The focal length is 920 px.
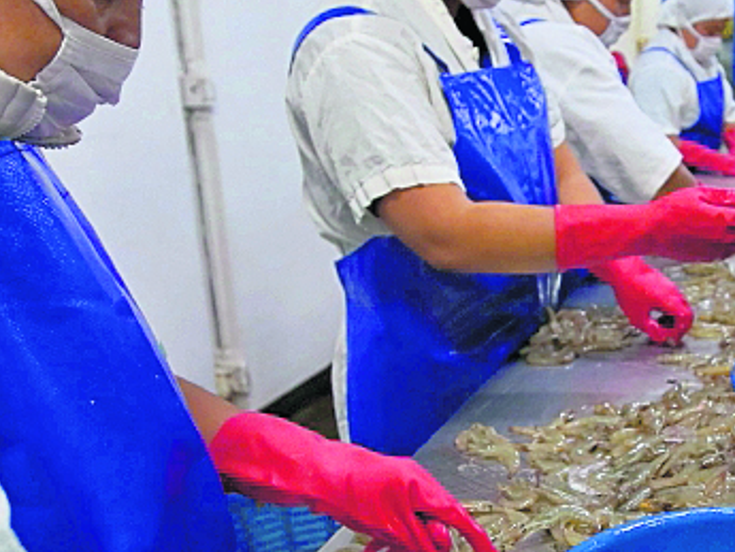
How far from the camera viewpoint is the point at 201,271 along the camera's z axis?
16.2 ft

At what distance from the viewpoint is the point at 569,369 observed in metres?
2.59

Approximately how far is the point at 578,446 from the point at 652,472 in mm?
275

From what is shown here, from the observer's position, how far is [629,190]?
3.36m

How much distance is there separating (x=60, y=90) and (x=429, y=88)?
117cm

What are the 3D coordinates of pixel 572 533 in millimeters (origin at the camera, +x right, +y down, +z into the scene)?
(377, 471, 1665)

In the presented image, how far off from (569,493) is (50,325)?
1032mm

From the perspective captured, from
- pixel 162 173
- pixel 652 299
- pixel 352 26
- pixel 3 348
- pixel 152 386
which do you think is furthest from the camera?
pixel 162 173

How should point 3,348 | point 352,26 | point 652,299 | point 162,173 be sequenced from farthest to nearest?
point 162,173
point 652,299
point 352,26
point 3,348

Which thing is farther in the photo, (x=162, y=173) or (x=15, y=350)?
(x=162, y=173)

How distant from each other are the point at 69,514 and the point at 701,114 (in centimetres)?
612

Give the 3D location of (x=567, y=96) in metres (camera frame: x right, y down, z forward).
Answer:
(0.76, -0.68, 3.41)

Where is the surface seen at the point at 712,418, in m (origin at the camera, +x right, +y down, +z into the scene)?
(0.78, 0.33, 1.99)

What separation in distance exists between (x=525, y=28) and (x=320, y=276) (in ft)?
8.28

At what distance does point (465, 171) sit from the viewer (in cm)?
243

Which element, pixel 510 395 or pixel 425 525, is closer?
pixel 425 525

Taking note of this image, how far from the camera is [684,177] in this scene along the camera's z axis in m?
3.43

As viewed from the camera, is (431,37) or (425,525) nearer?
(425,525)

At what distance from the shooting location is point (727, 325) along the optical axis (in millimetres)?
2693

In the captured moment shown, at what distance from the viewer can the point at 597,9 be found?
4.33 m

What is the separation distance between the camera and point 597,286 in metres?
3.30

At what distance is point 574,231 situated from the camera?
7.03 ft

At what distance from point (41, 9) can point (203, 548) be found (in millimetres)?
828
